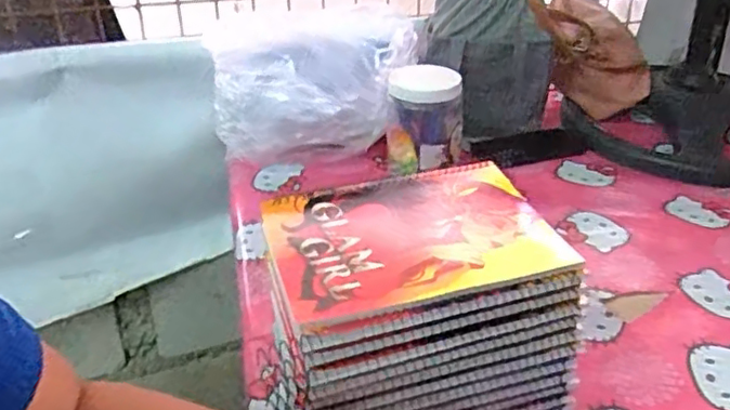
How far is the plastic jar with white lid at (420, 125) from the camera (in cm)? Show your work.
Edge pixels: (424, 63), (424, 171)
Real size ≈ 14.6 cm
Apparent size = 171 - 63 = 108 px
Focal length ≈ 660 px
Depth = focal length * real size / apparent size = 660 * 14.6 / 108 = 89.2 cm
